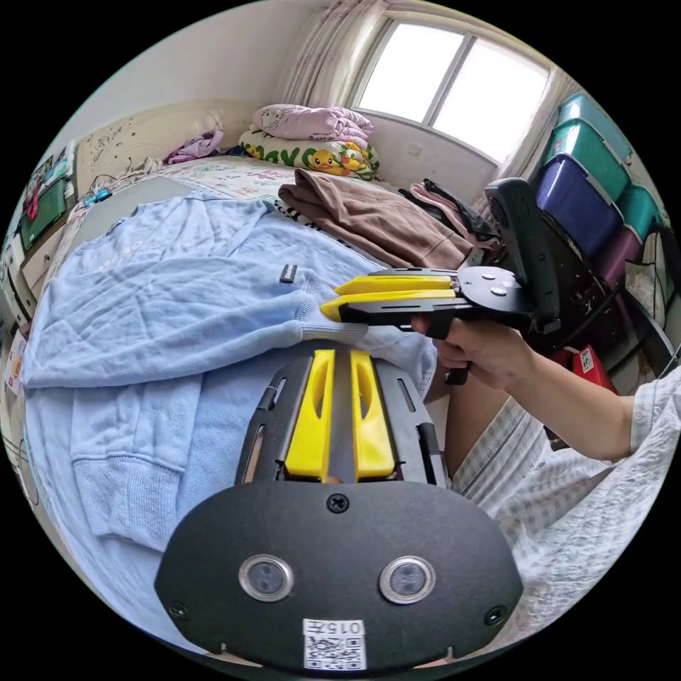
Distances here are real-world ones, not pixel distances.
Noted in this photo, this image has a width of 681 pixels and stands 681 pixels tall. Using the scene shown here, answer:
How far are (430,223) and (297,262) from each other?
0.337 meters

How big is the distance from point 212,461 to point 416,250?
1.260 feet

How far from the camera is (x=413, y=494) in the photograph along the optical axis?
1.82 inches

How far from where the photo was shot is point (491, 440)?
0.239m

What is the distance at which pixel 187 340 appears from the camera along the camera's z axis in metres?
0.126

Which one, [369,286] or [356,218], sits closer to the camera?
[369,286]

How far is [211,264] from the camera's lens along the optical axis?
184 mm

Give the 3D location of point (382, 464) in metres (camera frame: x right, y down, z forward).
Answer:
(0.013, 0.040, 0.061)

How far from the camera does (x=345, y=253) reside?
27.3cm

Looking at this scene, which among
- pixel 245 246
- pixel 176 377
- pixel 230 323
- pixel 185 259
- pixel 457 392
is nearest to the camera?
pixel 176 377

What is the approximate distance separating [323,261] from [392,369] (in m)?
0.207

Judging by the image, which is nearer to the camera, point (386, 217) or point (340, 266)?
point (340, 266)

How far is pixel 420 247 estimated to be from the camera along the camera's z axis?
0.321 meters

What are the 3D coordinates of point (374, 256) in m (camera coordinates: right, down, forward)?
(0.049, -0.147, 0.305)

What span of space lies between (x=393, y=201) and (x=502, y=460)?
1.824 ft

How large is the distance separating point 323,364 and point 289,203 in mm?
385

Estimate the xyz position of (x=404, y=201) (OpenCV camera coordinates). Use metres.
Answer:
(0.150, -0.358, 0.401)

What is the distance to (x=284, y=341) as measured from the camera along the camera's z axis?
14.9cm

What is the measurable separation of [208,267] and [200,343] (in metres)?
0.109

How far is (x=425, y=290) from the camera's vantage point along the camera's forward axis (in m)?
0.132

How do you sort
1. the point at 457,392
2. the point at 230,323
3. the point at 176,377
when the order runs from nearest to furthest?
the point at 176,377, the point at 230,323, the point at 457,392

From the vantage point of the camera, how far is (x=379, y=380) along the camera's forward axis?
0.097 m
